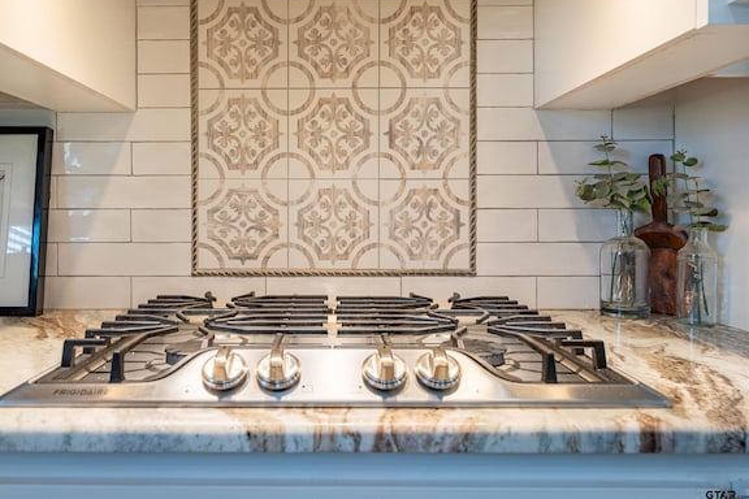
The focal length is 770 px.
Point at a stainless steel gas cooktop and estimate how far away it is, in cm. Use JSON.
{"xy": [330, 356], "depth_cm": 108.1}
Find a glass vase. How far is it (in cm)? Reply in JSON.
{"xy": [624, 272], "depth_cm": 151.6}
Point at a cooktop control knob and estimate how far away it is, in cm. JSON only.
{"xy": [278, 368], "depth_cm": 100.4}
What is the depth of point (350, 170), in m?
1.58
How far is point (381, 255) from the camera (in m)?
1.58
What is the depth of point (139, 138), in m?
1.59
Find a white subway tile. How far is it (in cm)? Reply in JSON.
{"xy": [587, 153], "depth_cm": 158.0}
